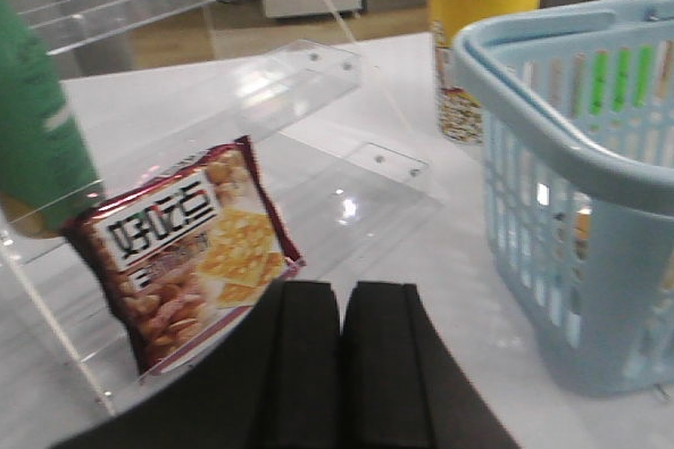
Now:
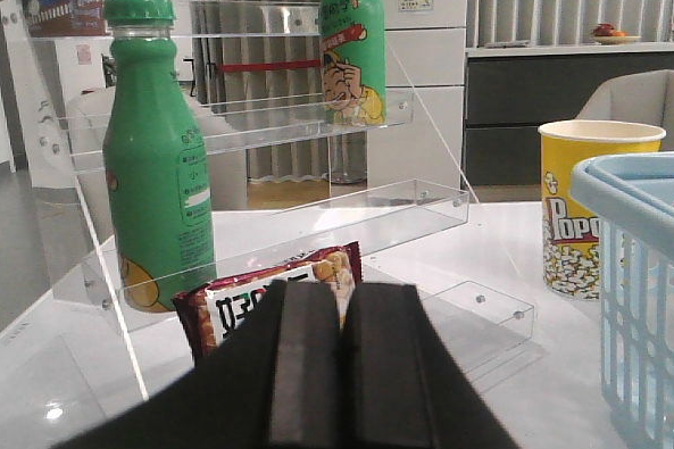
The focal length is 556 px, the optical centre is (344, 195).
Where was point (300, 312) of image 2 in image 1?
on the gripper
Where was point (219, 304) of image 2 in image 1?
[111, 228]
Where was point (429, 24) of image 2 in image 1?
out of view
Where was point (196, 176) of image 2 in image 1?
[46, 97]
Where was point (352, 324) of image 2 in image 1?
on the gripper
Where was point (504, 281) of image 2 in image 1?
[401, 132]
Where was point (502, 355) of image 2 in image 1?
[401, 213]
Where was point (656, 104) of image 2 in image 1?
out of view
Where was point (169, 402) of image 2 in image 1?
on the gripper
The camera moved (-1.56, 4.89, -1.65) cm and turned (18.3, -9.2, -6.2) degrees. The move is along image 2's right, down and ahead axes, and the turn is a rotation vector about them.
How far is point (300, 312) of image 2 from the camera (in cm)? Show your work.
Match in image 1: it moves with the camera, so can't triangulate
Estimated depth ≈ 10.2 cm
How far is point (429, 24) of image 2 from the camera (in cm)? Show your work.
Match in image 1: out of view, so can't triangulate
Estimated depth ≈ 327.0 cm
